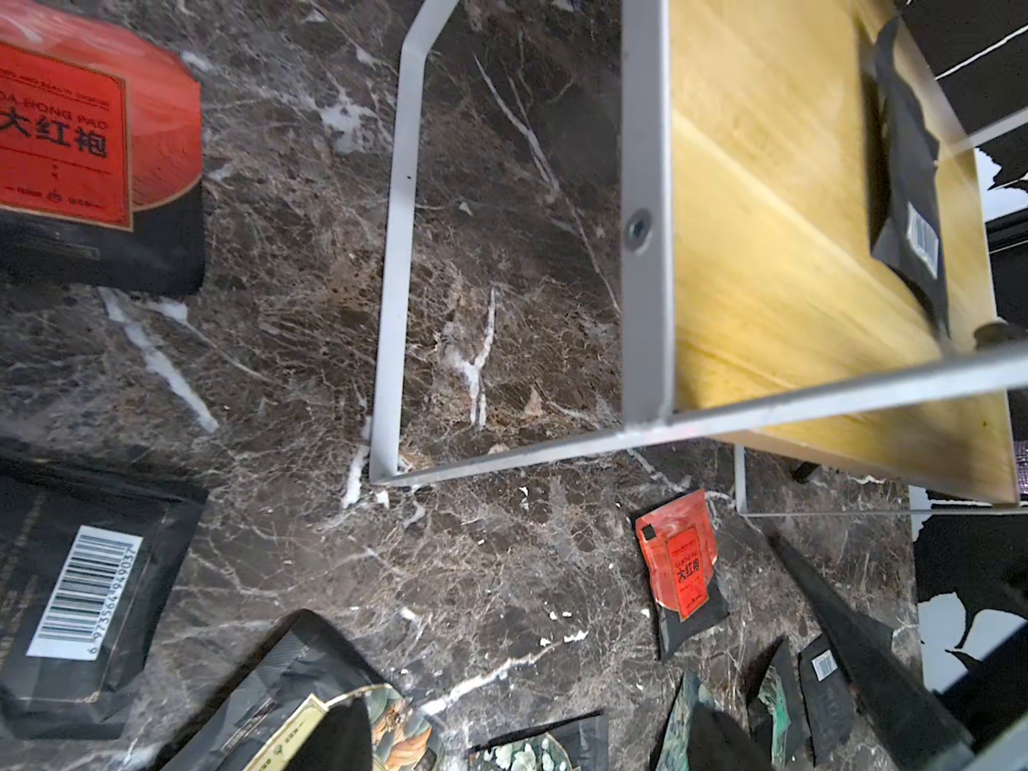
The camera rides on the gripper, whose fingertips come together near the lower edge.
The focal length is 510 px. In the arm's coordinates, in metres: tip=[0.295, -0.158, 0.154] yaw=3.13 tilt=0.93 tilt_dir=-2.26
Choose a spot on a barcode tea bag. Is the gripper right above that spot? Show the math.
Barcode tea bag: pixel (7, 562)
Spot straight below the gripper: (550, 733)
Offset right in the image ≈ -0.089 m
Offset up in the image ≈ 0.029 m
Image right, in the arm's axes = (cos(yaw), sin(yaw)) = (cos(3.13), sin(3.13)) = (-1.000, 0.012)
Image up, in the arm's axes = (-sin(yaw), cos(yaw)) = (-0.012, -1.000)
Move = offset right * image right + offset up * image up = -0.089 * (-1.000, 0.012) + 0.029 * (-0.012, -1.000) = (0.089, -0.030) m
New position = tip + move = (0.295, -0.158) + (0.089, -0.030) = (0.384, -0.188) m
Length of the move = sqrt(0.089^2 + (-0.030)^2) = 0.094 m
Lined up (within 0.02 m)? 0.094 >= 0.02, so no
